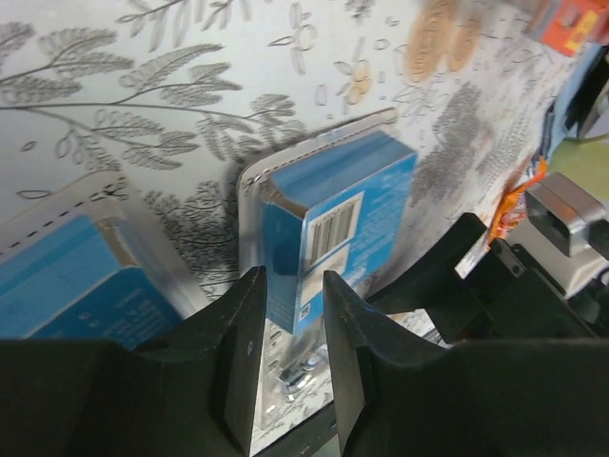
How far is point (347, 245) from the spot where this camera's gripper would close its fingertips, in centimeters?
3.2

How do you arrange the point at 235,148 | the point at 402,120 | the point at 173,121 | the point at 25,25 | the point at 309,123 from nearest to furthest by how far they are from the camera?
the point at 25,25 < the point at 173,121 < the point at 235,148 < the point at 309,123 < the point at 402,120

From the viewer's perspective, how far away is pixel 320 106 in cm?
14.3

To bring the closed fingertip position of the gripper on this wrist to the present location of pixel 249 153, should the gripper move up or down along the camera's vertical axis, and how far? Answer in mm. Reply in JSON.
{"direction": "up", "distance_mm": 45}

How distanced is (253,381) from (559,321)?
8.29 inches

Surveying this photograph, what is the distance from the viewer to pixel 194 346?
2.89 inches

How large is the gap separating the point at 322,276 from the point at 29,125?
117 mm

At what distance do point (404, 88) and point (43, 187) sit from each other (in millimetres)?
158

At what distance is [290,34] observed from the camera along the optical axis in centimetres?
11.6

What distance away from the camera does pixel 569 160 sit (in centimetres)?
59.7

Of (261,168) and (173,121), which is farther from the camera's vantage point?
(261,168)

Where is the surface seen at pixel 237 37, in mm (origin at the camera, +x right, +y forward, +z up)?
(-17, 103, 54)

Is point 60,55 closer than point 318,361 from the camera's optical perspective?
Yes

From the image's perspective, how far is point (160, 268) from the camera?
12.8cm

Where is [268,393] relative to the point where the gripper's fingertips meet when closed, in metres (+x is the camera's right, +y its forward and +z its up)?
(-0.018, 0.103, -0.092)

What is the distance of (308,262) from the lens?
14.8 centimetres

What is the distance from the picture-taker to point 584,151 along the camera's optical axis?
0.580 metres

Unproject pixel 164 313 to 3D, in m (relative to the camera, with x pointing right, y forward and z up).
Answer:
(-0.038, 0.108, -0.024)

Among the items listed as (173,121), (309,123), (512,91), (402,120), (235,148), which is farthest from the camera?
(512,91)

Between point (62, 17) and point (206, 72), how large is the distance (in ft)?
0.118

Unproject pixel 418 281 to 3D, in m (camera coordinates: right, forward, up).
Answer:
(0.097, 0.299, -0.040)

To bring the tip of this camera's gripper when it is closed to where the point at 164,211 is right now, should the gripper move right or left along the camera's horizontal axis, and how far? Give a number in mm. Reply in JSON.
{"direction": "left", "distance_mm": 40}

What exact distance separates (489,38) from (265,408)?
0.934ft

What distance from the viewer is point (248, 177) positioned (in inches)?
5.18

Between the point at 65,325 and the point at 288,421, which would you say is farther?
the point at 288,421

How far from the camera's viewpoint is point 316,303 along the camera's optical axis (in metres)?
0.174

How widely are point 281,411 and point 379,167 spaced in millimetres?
243
